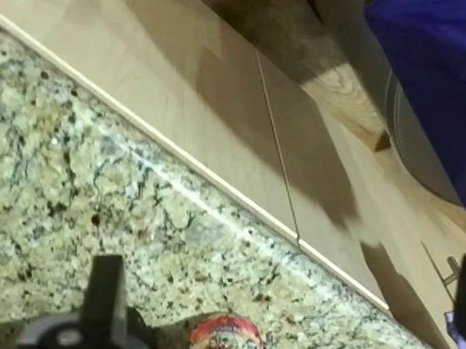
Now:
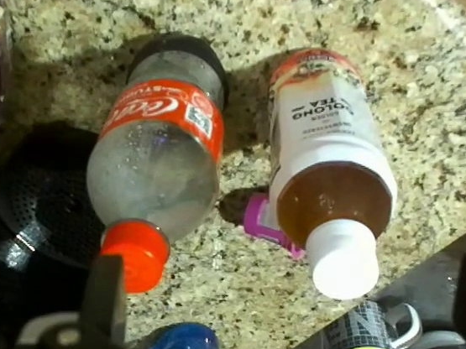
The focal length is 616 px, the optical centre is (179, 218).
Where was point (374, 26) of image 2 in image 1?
[267, 298]
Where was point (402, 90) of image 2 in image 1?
[294, 337]
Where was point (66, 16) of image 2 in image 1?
[25, 292]
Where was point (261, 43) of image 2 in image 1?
[182, 308]
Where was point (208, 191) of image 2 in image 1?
out of view
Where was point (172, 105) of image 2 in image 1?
out of view
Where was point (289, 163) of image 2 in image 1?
out of view
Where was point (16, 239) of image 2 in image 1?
out of view
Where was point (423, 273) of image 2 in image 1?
out of view
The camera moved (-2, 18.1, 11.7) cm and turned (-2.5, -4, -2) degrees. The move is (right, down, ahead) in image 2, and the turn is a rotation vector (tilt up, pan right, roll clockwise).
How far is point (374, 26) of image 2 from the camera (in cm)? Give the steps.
In image 1: (267, 298)
Lens distortion: small
Without the rotation = (267, 298) rotated by (2.5, 4, 2) degrees = (308, 275)
Parallax in y = 275 - 26 = 249 px
Pixels from centre = 275 - 218 = 57 px
Depth = (focal length * move down - pixels from centre * move ahead) / parallax = (616 * 18.1 - 57 * 11.7) / 249 = (11149.6 - 666.9) / 249 = 10482.7 / 249 = 42.1 cm
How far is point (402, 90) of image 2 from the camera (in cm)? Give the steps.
In image 1: (294, 337)
Lens distortion: small
Without the rotation = (294, 337) rotated by (2.5, 4, 2) degrees = (334, 316)
Parallax in y = 316 - 90 = 226 px
Pixels from centre = 316 - 218 = 98 px
Depth = (focal length * move down - pixels from centre * move ahead) / parallax = (616 * 18.1 - 98 * 11.7) / 226 = (11149.6 - 1146.6) / 226 = 10003 / 226 = 44.3 cm
